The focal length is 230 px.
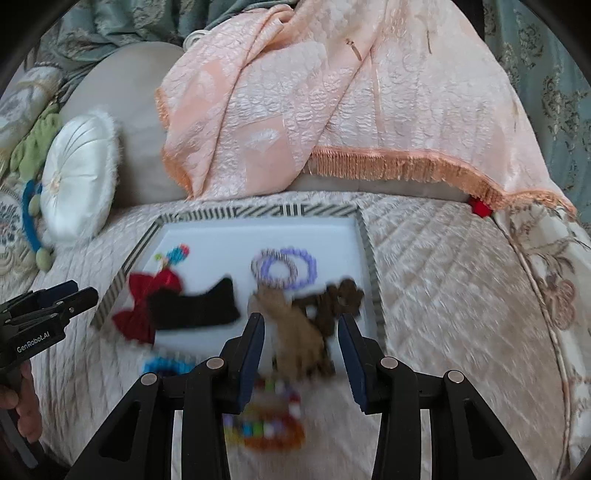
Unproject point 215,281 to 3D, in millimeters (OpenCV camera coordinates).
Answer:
(-102, 23, 269)

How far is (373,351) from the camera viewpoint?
0.085 meters

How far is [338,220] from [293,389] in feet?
0.760

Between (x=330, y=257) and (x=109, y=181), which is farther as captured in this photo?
(x=109, y=181)

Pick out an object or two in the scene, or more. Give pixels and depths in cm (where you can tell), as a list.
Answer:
- peach fringed blanket [332, 92]: 28.2 cm
- round white cushion [78, 177]
- multicoloured bracelet [273, 425]
- red bow [144, 307]: 22.6 cm
- white tray [229, 236]: 32.9 cm
- blue bead bracelet [166, 366]

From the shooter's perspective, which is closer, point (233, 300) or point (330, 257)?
point (233, 300)

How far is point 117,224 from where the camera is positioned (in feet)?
1.386

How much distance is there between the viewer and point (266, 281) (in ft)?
0.787

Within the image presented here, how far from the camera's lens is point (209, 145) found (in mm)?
370

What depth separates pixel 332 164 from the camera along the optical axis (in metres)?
0.365

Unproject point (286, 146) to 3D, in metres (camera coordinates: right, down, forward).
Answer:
(-0.019, -0.195, 0.346)

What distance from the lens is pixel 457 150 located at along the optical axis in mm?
300

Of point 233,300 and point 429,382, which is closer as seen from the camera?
point 429,382

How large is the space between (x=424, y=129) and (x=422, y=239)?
0.192m

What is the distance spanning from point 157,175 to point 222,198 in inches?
8.56

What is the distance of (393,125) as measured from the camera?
0.984 ft

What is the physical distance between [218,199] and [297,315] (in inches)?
13.49

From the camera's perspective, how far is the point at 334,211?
0.313m
